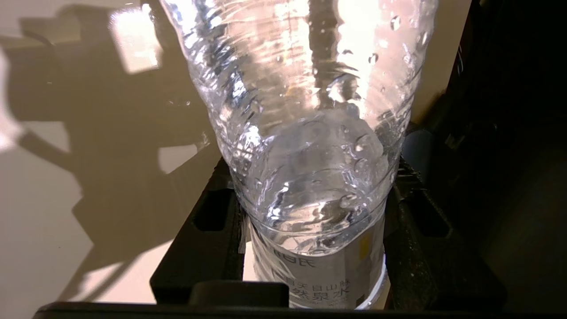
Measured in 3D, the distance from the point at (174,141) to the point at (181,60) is 3.1 centimetres.
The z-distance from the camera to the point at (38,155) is 9.0 centimetres.
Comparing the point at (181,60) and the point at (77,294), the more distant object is the point at (77,294).
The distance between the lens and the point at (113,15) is 8.1 centimetres.
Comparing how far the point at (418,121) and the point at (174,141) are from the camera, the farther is the point at (418,121).
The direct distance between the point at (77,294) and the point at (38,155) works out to 7.6 centimetres.
